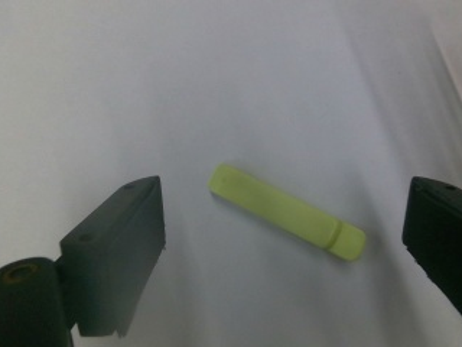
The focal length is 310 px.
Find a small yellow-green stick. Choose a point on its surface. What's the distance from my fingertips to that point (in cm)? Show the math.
Where the fingertips would meet: pixel (279, 197), depth ≈ 11.2 cm
Small yellow-green stick: pixel (286, 213), depth ≈ 12.8 cm
Forward = object depth − fingertip depth = 12.8 − 11.2 = 1.6 cm
Right of the fingertips ≈ 0.4 cm
Down from the fingertips ≈ 0.8 cm
Total distance = √(forward² + right² + down²) = √(1.6² + 0.4² + 0.8²) = 1.8 cm
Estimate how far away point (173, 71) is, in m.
0.15
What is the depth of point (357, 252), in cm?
12.2
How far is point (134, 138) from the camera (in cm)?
15.1
